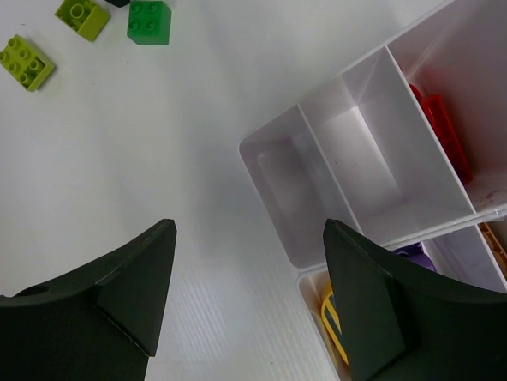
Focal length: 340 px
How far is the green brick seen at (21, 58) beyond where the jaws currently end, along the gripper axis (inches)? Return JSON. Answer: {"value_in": 8.1}
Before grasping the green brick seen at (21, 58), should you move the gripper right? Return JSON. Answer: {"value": false}
